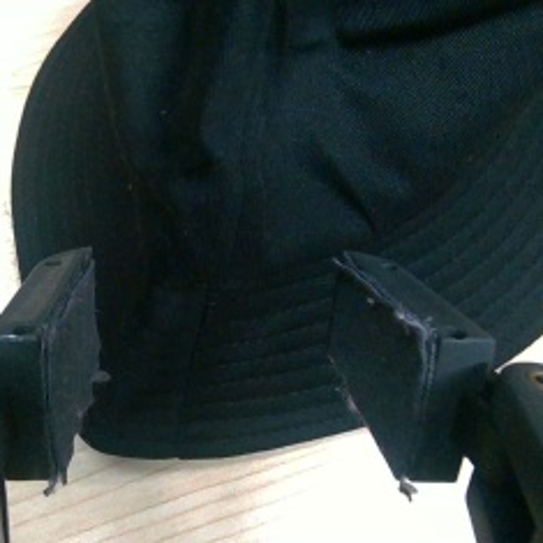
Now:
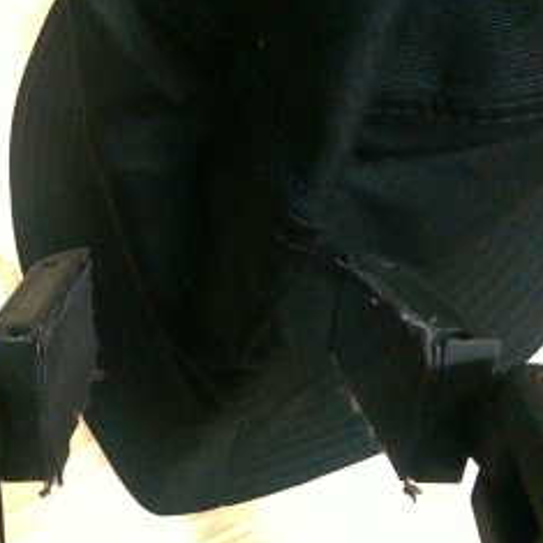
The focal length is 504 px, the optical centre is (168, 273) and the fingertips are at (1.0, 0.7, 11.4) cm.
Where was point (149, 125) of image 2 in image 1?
out of view
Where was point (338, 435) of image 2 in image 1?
[317, 410]
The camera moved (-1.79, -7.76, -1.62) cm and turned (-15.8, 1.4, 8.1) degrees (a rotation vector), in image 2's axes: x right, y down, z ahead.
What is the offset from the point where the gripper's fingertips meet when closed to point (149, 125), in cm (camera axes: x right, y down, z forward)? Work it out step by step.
Same point in image 1: out of view, so can't triangulate
Estimated depth ~ 12.9 cm
Right of the camera = (x - centre x) * depth / focal length = (149 - 168) * 12.9 / 504 = -0.5 cm
Down from the camera = (y - centre y) * depth / focal length = (125 - 273) * 12.9 / 504 = -3.8 cm
Offset = (right, down, depth) - fingertips = (-0.5, -3.8, 12.9) - (1.0, 0.7, 11.4) = (-1.5, -4.5, 1.5) cm
Between the fingers? no
